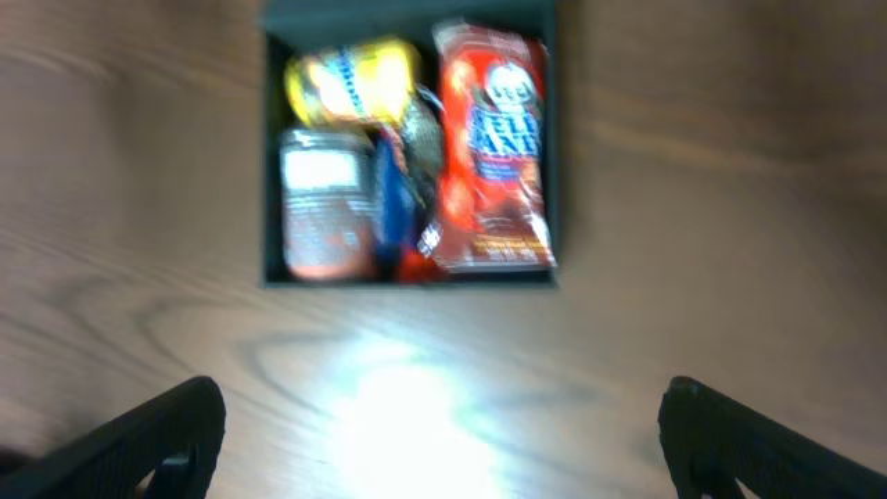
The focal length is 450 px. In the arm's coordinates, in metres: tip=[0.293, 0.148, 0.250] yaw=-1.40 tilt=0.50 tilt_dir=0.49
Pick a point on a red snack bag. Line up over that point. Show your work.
Red snack bag: pixel (485, 234)
Spot straight below the gripper: (497, 306)
Gap right in the image ~ -0.002 m
Gap up in the image ~ 0.049 m
Image right, in the arm's axes = (cos(yaw), sin(yaw)) = (cos(-1.40), sin(-1.40)) = (0.170, -0.985)
Image up, in the arm's axes = (-sin(yaw), cos(yaw)) = (0.985, 0.170)
Move = gap right * image right + gap up * image up = -0.002 * (0.170, -0.985) + 0.049 * (0.985, 0.170) = (0.048, 0.010) m
Target = tip + move = (0.293, 0.148) + (0.048, 0.010) = (0.341, 0.158) m
Length of the move = sqrt(0.048**2 + 0.010**2) = 0.049 m
Lined up before moving (within 0.02 m)? 0.049 >= 0.02, so no
